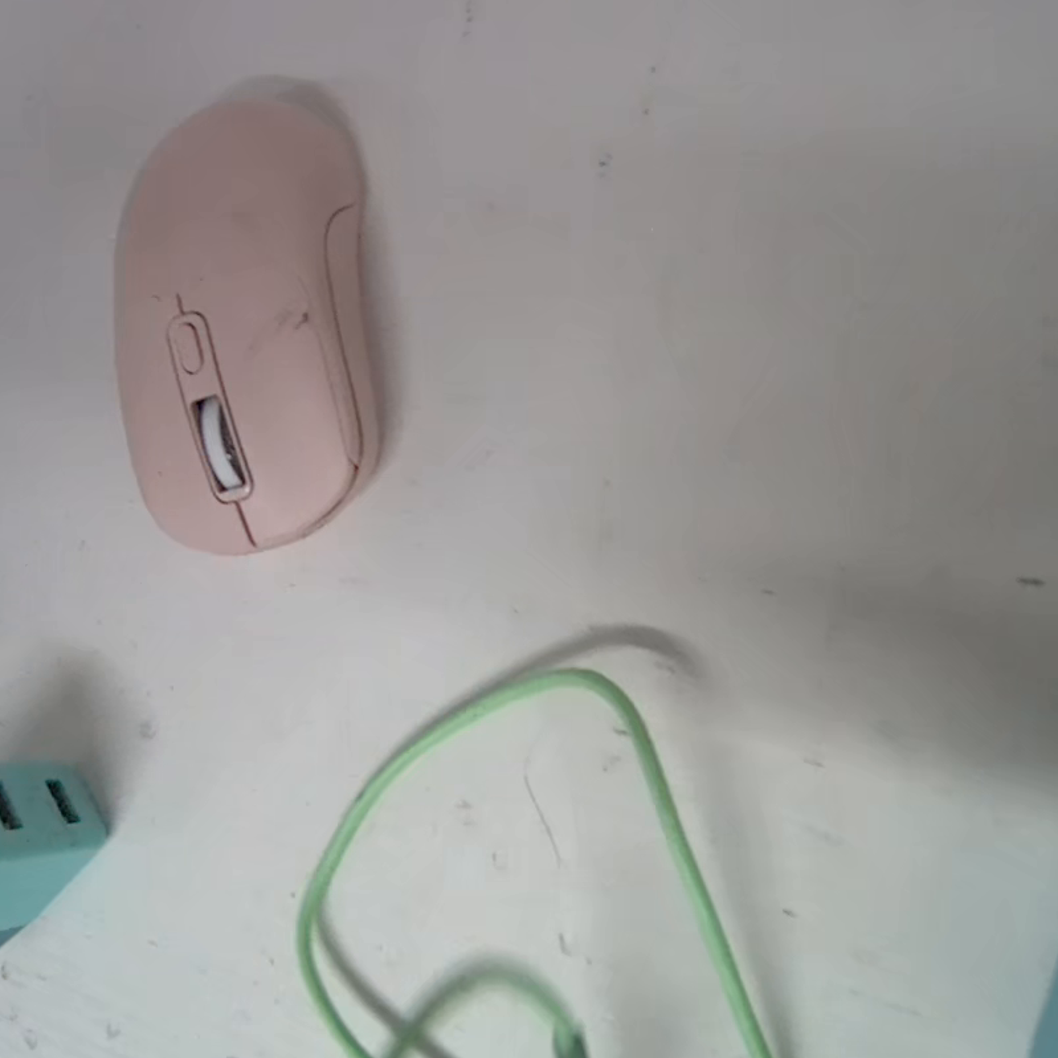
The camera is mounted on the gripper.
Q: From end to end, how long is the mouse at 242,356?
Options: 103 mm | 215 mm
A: 103 mm
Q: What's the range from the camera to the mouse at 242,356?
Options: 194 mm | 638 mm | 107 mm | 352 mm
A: 194 mm
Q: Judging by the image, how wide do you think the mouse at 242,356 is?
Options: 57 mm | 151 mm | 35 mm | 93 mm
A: 57 mm
